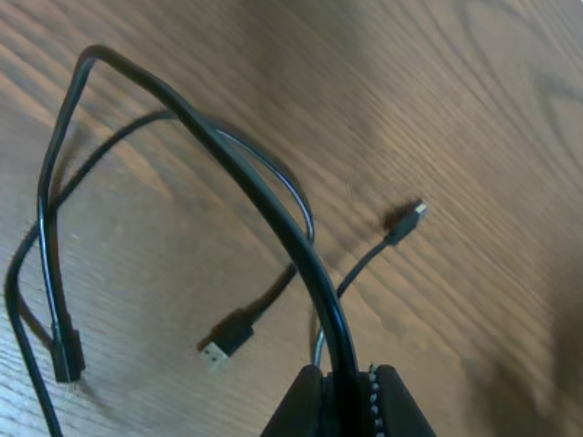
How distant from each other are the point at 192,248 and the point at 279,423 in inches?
8.50

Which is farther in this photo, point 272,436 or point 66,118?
point 66,118

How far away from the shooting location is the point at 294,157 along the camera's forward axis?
0.30 meters

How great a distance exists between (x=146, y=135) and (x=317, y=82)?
4.40 inches

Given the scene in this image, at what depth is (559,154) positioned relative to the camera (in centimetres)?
38.9

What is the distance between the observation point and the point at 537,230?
1.242ft

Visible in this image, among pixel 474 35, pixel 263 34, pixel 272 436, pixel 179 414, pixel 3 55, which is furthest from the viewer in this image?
pixel 474 35

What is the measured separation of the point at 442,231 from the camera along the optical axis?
343 mm

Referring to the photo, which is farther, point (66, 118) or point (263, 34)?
point (263, 34)

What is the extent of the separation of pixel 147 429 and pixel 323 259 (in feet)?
0.46

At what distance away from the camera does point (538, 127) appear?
380 mm

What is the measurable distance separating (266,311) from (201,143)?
0.11m

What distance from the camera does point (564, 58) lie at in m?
0.39

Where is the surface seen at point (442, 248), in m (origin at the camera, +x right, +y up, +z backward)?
(0.113, -0.023, -0.342)

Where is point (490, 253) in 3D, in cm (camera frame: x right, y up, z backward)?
(15.8, -2.8, -35.9)

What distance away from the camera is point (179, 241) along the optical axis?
10.88 inches

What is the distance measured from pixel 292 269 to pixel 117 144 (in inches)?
4.84

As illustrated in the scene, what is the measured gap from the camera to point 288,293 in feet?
0.98

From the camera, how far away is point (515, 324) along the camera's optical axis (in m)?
0.37

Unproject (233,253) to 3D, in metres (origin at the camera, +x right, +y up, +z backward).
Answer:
(-0.033, -0.021, -0.287)

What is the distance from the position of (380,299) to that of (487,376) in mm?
122

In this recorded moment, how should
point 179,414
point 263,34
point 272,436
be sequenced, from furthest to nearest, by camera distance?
point 263,34, point 179,414, point 272,436

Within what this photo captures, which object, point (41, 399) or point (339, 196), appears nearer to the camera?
point (41, 399)
